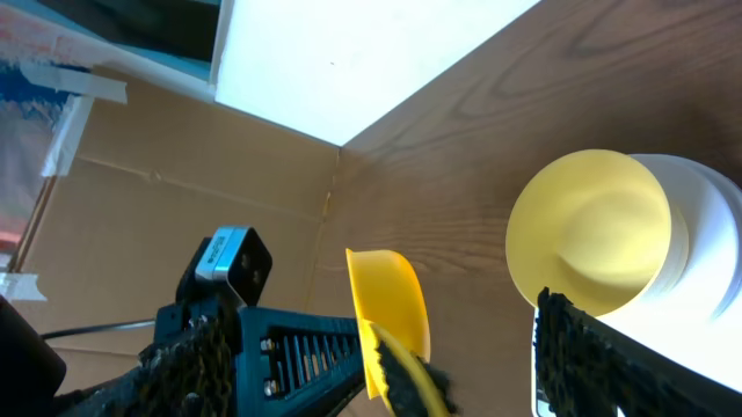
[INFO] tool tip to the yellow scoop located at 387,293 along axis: 5 centimeters
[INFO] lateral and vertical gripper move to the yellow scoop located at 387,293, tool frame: 1 centimeter right and 2 centimeters down
